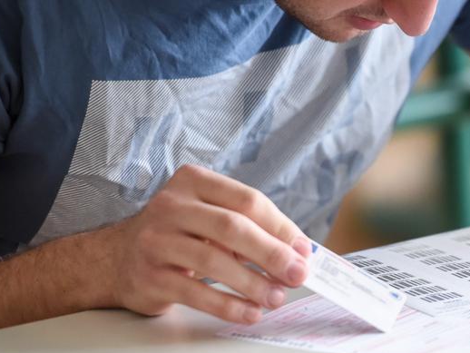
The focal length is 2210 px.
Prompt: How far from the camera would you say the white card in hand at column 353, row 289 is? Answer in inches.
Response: I'd say 56.5 inches.

